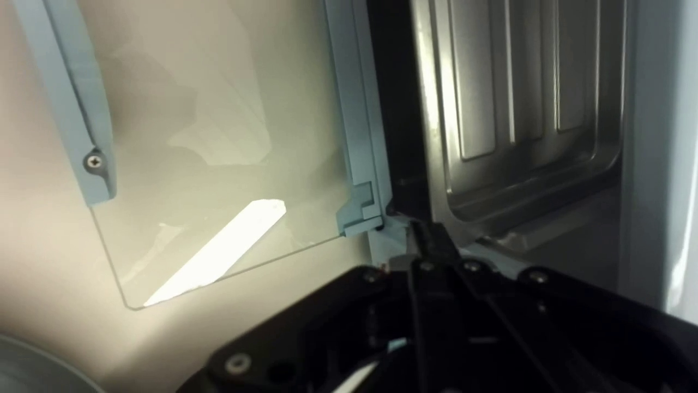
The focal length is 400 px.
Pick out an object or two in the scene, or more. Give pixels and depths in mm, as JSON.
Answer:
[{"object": "hinge strip", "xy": [357, 109], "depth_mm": 232}, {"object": "handle", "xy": [92, 109], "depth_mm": 172}]

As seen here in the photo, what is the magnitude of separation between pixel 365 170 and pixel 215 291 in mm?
125

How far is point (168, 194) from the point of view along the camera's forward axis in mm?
233

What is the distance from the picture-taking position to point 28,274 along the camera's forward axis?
208mm

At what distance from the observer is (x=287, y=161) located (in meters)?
0.27

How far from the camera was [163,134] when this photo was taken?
0.23 meters

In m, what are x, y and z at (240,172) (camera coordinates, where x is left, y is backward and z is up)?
(0.070, -0.251, 0.016)

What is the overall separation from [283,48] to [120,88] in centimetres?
9.5

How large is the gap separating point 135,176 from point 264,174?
0.07m

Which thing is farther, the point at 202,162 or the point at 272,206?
the point at 272,206

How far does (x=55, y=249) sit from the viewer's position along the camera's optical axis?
0.694 ft

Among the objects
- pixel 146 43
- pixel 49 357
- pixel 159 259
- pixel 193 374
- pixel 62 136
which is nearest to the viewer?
pixel 62 136

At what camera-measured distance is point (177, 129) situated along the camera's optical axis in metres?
0.23

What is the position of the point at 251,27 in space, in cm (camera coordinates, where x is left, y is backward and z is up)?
(5.9, -23.7, 10.1)

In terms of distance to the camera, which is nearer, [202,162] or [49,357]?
[49,357]

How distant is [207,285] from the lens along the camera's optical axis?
256mm

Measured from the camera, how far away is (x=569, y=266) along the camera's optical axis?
20.8cm

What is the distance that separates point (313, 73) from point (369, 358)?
195 millimetres
